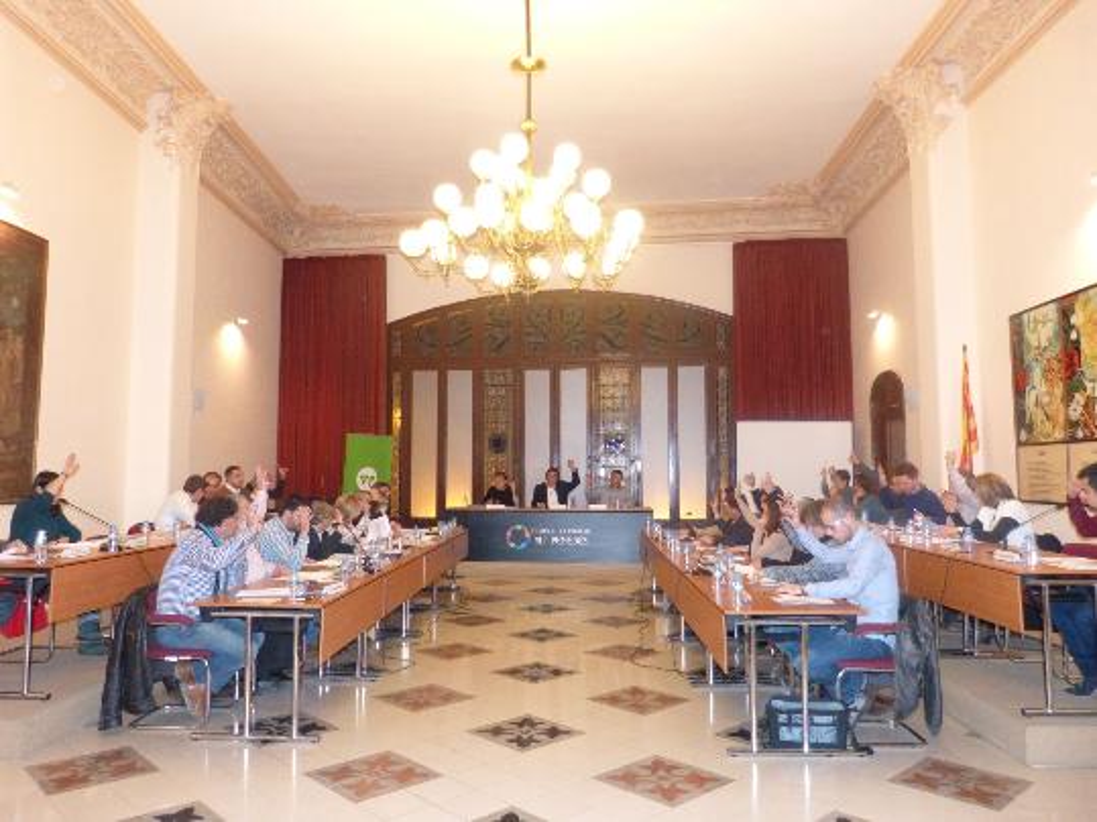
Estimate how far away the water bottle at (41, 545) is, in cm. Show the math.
Edges: (40, 529), (41, 565)
Physical size parallel to the image plane ≈ 19.1 cm
Size in the image = √((41 − 40)² + (565 − 529)²) = 36 px
Focal length ≈ 870 px
Depth = focal length × physical size / size in the image = 870 × 19.1 / 36 = 461.6 cm
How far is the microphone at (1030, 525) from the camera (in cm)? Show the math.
Edges: (1003, 541), (1062, 540)
Physical size parallel to the image plane ≈ 35.5 cm
Size in the image = √((1062 − 1003)² + (541 − 540)²) = 59 px
Depth = focal length × physical size / size in the image = 870 × 35.5 / 59 = 523.5 cm
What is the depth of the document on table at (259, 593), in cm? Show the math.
Edges: (236, 593), (290, 592)
Physical size parallel to the image plane ≈ 26.3 cm
Size in the image = √((290 − 236)² + (593 − 592)²) = 54 px
Depth = focal length × physical size / size in the image = 870 × 26.3 / 54 = 423.7 cm
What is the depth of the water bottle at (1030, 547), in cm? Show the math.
Edges: (1028, 534), (1038, 564)
Physical size parallel to the image plane ≈ 15.6 cm
Size in the image = √((1038 − 1028)² + (564 − 534)²) = 32 px
Depth = focal length × physical size / size in the image = 870 × 15.6 / 32 = 424.1 cm
